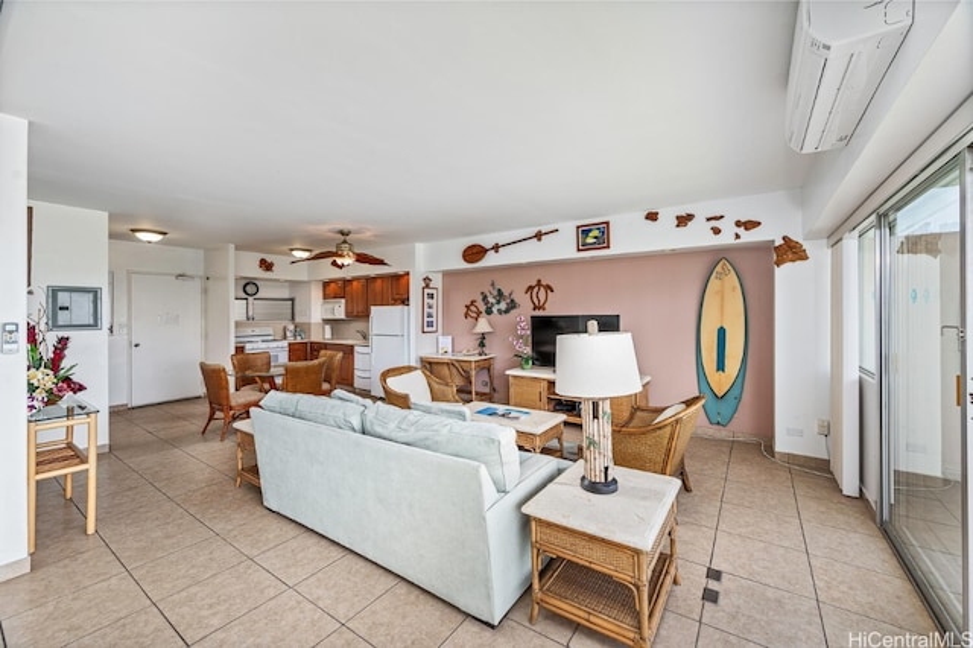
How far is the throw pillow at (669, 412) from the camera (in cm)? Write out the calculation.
Edge pixels: (652, 421), (686, 406)
True size: about 25.6 cm
Size in the image = sqrt((686 - 652)^2 + (421 - 406)^2) = 37 px
Focal length: about 410 px
Depth = focal length * true size / size in the image = 410 * 25.6 / 37 = 283.7 cm
